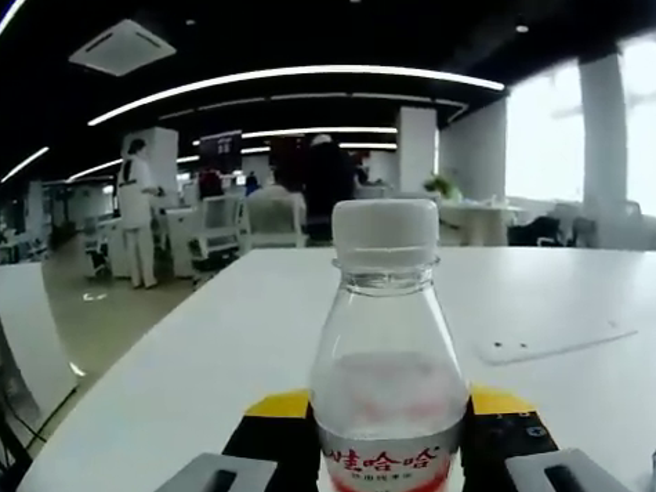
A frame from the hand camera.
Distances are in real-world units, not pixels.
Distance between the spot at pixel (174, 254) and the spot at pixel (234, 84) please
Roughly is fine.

300 cm

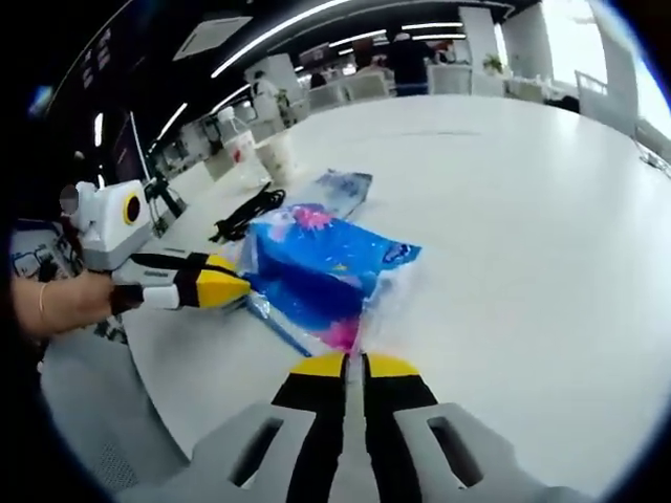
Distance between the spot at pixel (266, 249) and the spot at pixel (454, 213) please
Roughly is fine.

17 cm

